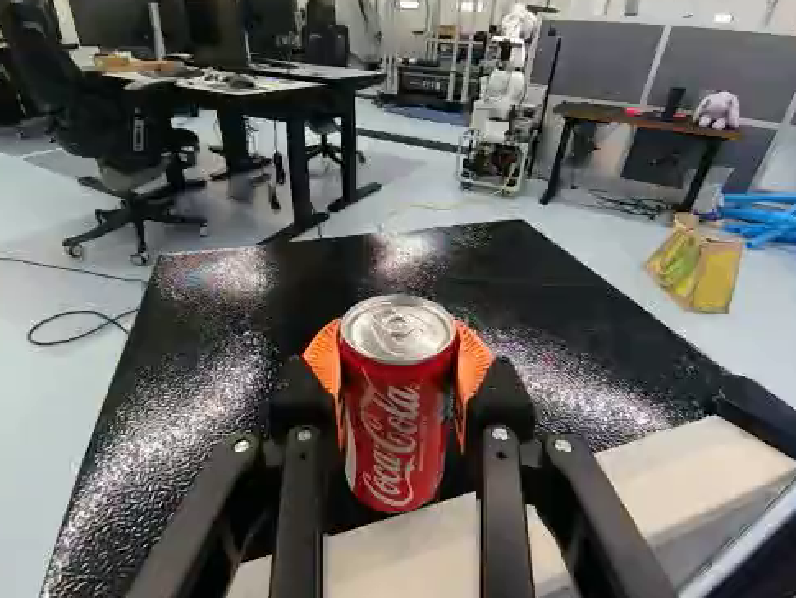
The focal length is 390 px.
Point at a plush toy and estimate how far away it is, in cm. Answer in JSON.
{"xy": [718, 112], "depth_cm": 230.3}
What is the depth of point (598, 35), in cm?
273.7
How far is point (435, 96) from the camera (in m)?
5.63
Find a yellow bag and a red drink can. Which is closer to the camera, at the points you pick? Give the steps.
Yellow bag: at (696, 262), depth ≈ 182.9 cm
Red drink can: at (396, 335), depth ≈ 17.4 cm
Depths: 17.4 < 182.9
Answer: red drink can
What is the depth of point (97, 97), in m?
1.53
